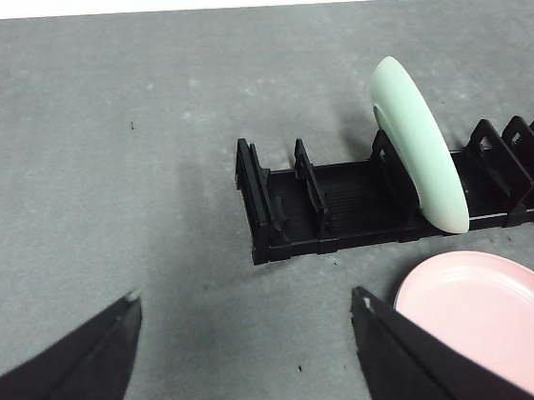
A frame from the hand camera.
Q1. In a 1x2 grid whose cells are indexed by increasing x, which cell contains the pink plate at pixel <479, 302>, column 1 or column 0?
A1. column 1

Q2. Which side should I shove the pink plate at pixel <479, 302> from, left or right, so it slides out of the frame across the more distant side edge?
A2. right

